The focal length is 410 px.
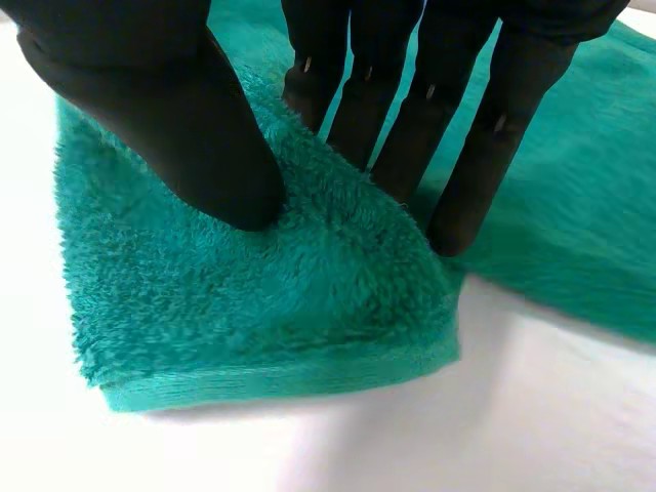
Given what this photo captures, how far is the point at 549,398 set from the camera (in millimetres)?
124

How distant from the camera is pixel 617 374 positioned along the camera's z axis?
0.127 m

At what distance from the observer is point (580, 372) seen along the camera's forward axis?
128 mm

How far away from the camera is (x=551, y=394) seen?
0.407 ft

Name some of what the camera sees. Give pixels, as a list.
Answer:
- towel [256,306]

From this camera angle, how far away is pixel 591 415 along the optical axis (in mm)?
121

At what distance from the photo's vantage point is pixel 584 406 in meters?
0.122

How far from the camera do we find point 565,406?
12.2cm
